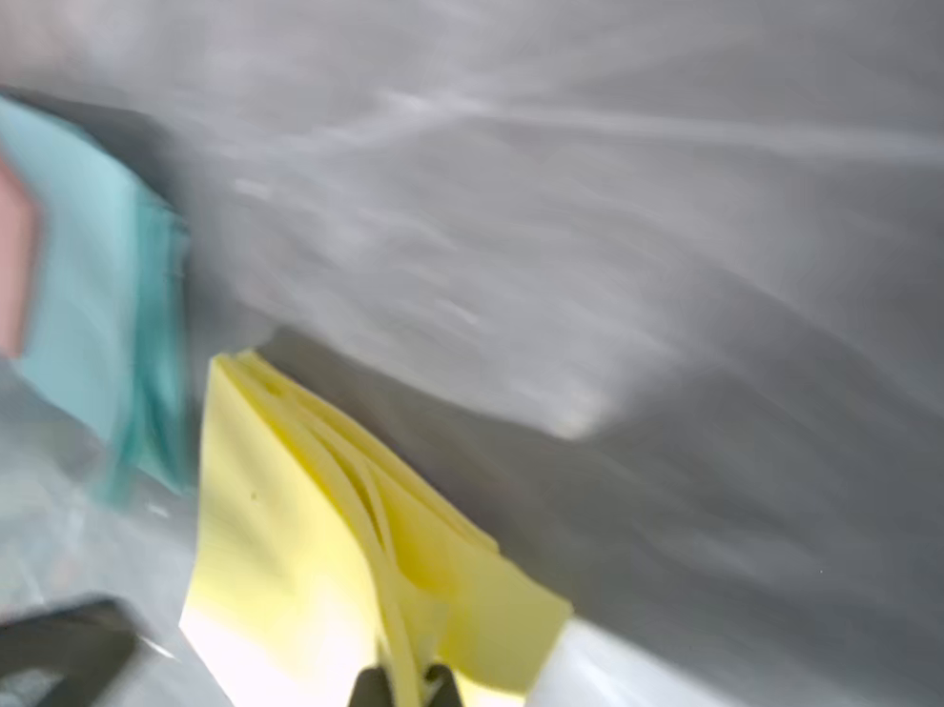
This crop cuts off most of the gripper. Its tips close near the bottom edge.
Looking down the gripper's axis, the fingertips are behind the yellow sheets seen at (286, 535) by 3 cm.
The yellow sheets seen at (286, 535) lie to the gripper's left.
